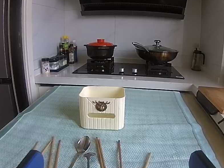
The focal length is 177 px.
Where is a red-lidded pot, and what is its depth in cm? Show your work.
Location: (100, 49)
Edge pixels: (86, 49), (114, 48)
Size in pixels = √((114 - 86)² + (49 - 48)²) = 28 px
Actual size ≈ 20.5 cm
Distance from the camera = focal length × actual size / size in pixels = 177 × 20.5 / 28 = 129.6 cm
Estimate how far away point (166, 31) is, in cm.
143.9
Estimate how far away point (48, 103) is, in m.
0.83
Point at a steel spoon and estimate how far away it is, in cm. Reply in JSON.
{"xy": [74, 162], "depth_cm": 46.0}
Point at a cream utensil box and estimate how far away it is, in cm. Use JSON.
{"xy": [102, 107], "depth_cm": 60.0}
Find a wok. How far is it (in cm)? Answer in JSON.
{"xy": [156, 52], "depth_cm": 113.2}
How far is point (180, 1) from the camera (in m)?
1.18
